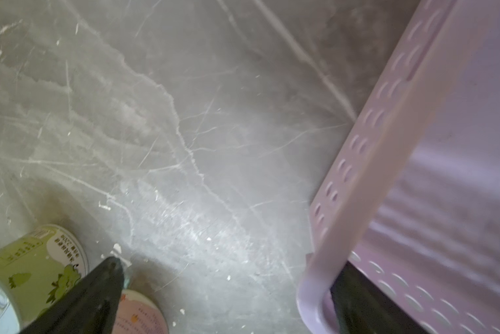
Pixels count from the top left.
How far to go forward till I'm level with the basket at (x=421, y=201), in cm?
Roughly 5.1 centimetres ahead of the tips.
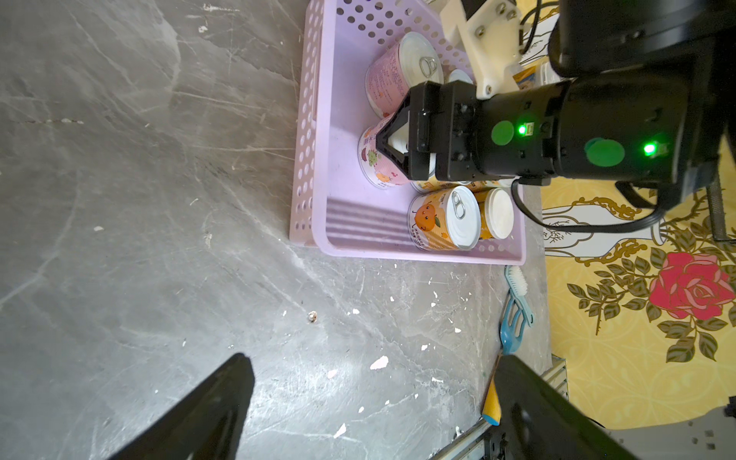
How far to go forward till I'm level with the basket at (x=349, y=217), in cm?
Roughly 19.6 centimetres ahead of the tips.
